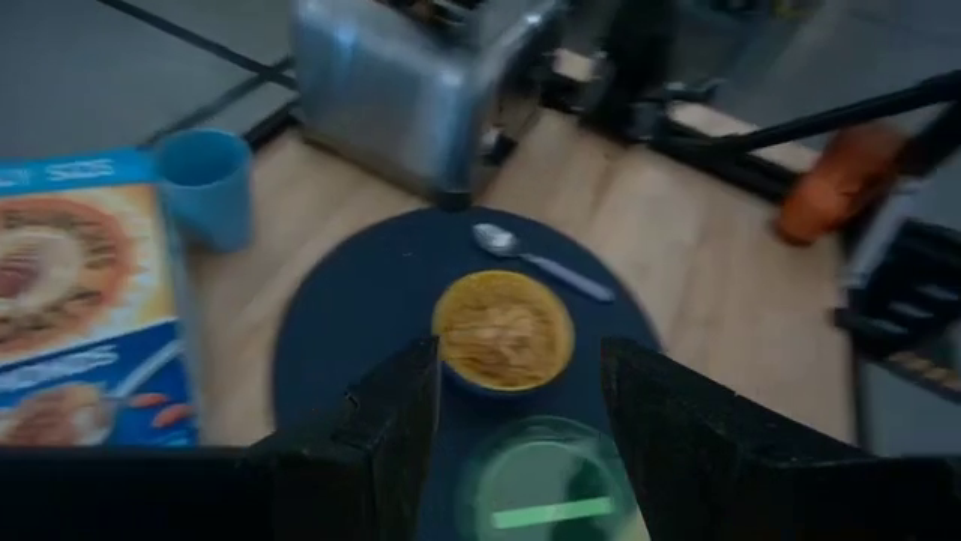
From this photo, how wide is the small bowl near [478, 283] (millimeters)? 124 mm
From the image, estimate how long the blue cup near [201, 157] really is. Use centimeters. 10.6 cm
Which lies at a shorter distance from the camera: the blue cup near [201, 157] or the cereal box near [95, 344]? the cereal box
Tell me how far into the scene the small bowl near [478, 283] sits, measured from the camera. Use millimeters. 460 mm
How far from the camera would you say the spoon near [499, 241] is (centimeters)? 54.8 cm
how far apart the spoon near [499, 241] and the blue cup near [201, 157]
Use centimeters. 30.7 cm
